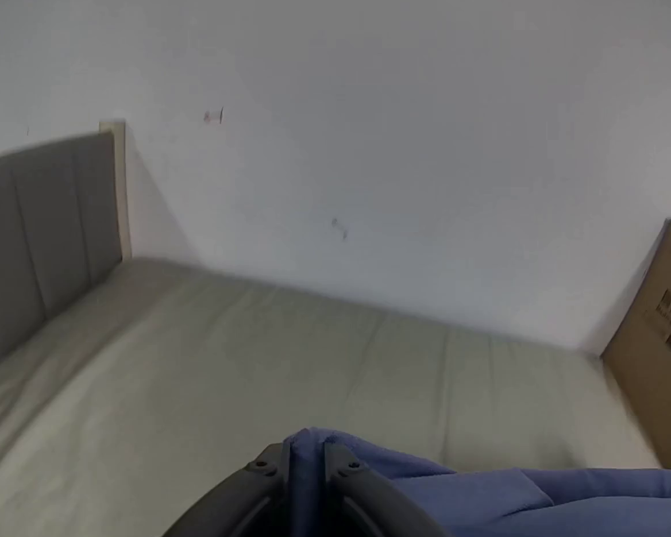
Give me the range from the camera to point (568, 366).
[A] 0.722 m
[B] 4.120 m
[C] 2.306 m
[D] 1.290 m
A
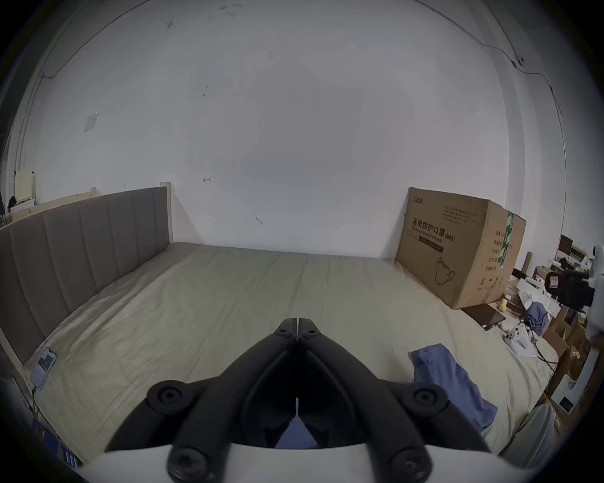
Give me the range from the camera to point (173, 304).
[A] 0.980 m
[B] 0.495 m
B
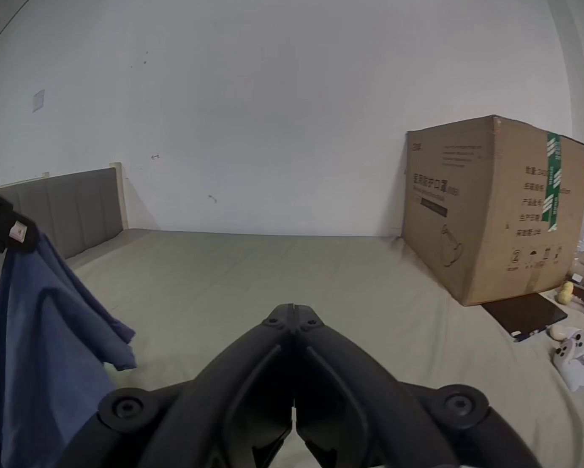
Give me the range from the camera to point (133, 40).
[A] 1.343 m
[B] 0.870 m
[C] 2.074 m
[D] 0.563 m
B
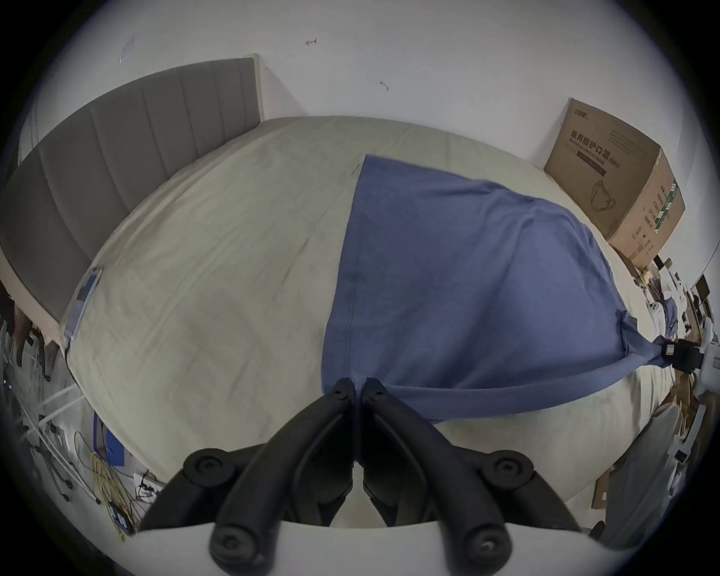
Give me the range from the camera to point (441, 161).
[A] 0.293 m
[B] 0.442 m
B
